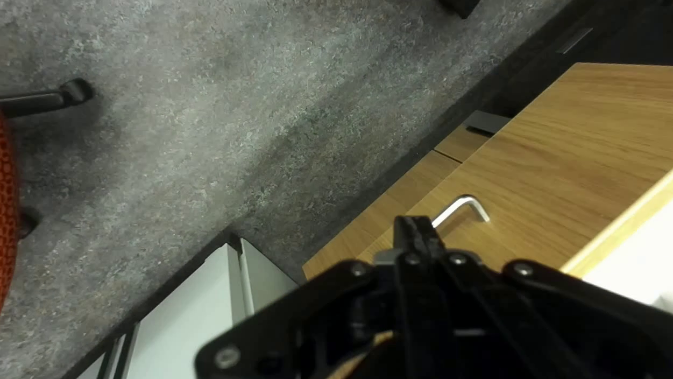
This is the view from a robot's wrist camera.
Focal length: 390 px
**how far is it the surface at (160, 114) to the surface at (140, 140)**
My estimate is 0.077 metres.

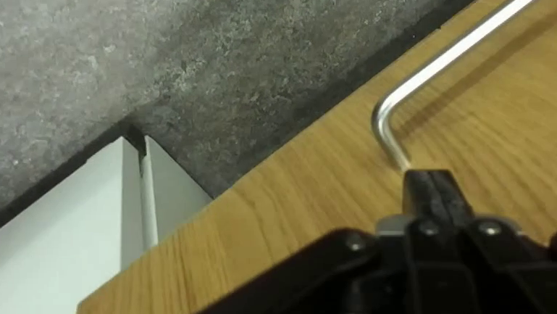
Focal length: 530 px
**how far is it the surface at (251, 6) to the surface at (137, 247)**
My estimate is 0.488 metres.

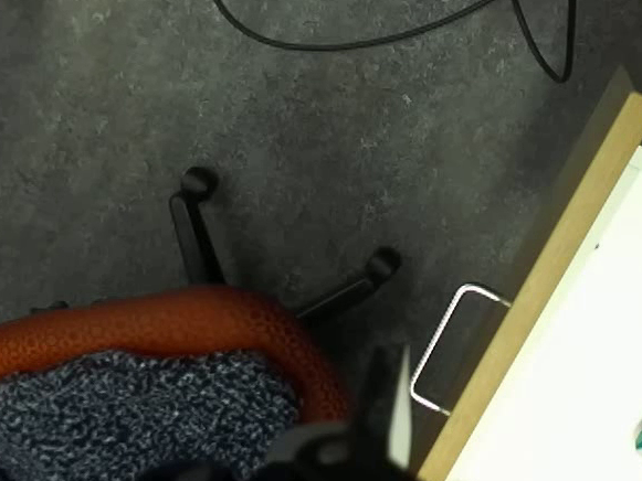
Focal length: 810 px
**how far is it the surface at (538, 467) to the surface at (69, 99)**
My estimate is 1.163 metres.

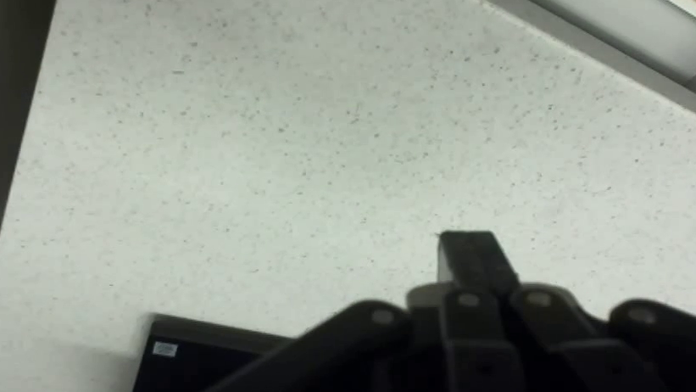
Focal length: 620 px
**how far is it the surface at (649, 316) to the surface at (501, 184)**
My estimate is 0.211 metres.

